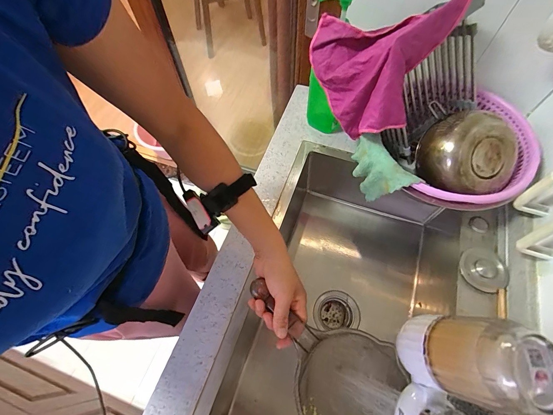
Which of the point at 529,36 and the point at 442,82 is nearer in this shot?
the point at 529,36

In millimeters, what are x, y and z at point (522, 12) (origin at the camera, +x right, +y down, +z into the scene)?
(431, -341, 488)

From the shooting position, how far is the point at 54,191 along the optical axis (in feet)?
0.707

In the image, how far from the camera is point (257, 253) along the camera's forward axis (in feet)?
1.396

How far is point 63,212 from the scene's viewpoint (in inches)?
8.97

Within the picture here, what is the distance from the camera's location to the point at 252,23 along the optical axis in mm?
2060

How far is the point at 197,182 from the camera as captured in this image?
40.8 centimetres

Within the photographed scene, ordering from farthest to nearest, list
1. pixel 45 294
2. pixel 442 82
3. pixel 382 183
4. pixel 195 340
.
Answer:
pixel 442 82
pixel 382 183
pixel 195 340
pixel 45 294

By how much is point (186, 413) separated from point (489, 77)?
0.874 m

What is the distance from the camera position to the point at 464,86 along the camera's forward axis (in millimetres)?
593

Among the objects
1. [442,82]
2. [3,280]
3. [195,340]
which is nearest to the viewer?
[3,280]

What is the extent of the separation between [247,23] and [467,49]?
76.15 inches

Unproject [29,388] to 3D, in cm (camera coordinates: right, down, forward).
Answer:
(-80.3, 58.7, 90.4)

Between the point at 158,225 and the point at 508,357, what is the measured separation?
45.9cm

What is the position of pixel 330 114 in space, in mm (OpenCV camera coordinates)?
(128, -220, 658)

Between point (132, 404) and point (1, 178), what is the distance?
1280 mm

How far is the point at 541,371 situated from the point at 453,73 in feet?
1.964

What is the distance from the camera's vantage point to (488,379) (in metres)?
0.177

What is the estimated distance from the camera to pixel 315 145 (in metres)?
0.673

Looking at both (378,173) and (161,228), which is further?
(378,173)

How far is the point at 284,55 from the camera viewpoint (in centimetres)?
98.4

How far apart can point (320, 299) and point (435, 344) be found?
1.729ft

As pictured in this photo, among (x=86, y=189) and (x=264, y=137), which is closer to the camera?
(x=86, y=189)
